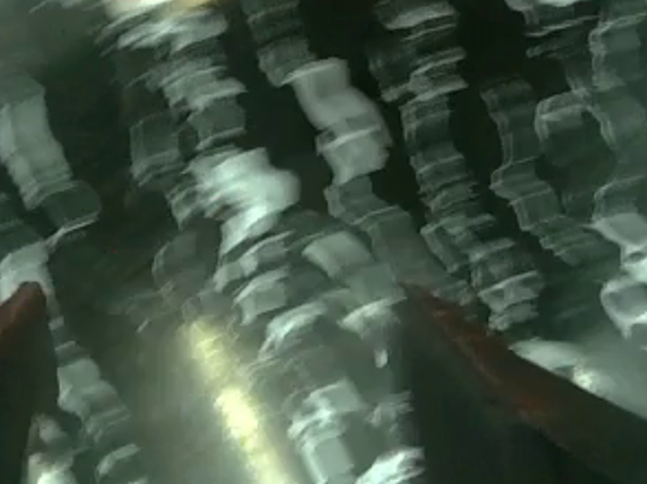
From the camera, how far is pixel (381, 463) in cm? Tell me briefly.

Roughly 39.5 centimetres from the viewpoint.

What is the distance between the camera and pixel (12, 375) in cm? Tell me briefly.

Close to 12.0 centimetres.

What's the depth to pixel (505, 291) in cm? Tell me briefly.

Maybe 37.2 centimetres.

